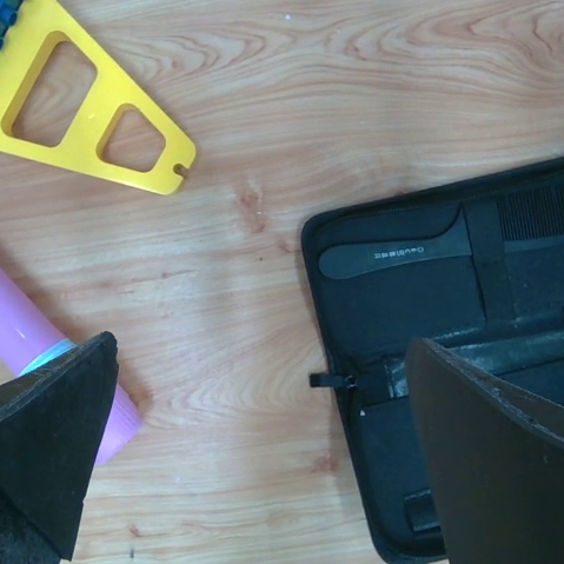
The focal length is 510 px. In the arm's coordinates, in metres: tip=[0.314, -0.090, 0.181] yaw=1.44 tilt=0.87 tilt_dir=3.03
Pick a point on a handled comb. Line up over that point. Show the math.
Handled comb: pixel (417, 247)
Where the gripper would land: (266, 309)
Gap right in the picture ~ 0.091 m
Gap up in the picture ~ 0.039 m
Picture right, in the arm's axes = (cos(yaw), sin(yaw)) = (cos(1.44), sin(1.44)) = (0.130, 0.991)
Picture up, in the arm's axes = (-sin(yaw), cos(yaw)) = (-0.991, 0.130)
Move = gap right * picture right + gap up * picture up = 0.091 * (0.130, 0.991) + 0.039 * (-0.991, 0.130) = (-0.027, 0.095) m
New position = tip + move = (0.314, -0.090) + (-0.027, 0.095) = (0.287, 0.005) m
Distance to move = sqrt((-0.027)**2 + 0.095**2) = 0.099 m
Already lined up (within 0.02 m)? 0.099 >= 0.02, so no
